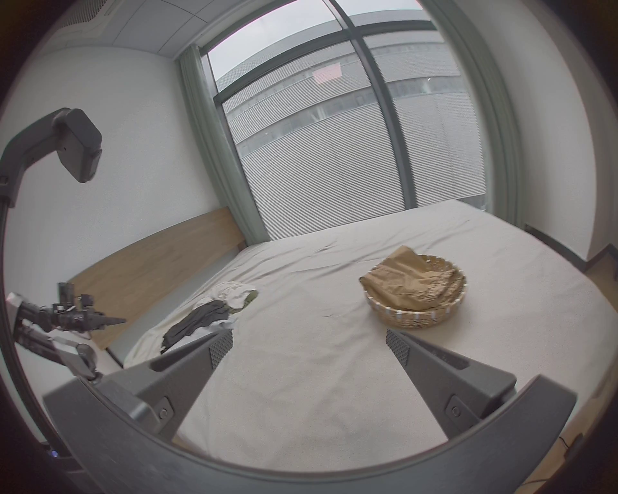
the surface at x=384, y=310 distance from lens: 13.7 inches.
relative depth the surface at x=309, y=136 wrt the surface at x=218, y=279: 7.1 inches.
the surface at x=363, y=125 / the surface at x=448, y=255 distance: 47.4 inches.
sensor-to-surface at x=209, y=278 distance: 49.3 inches.
depth difference (the surface at x=363, y=125 farther than the surface at x=448, y=255): 24.5 inches.
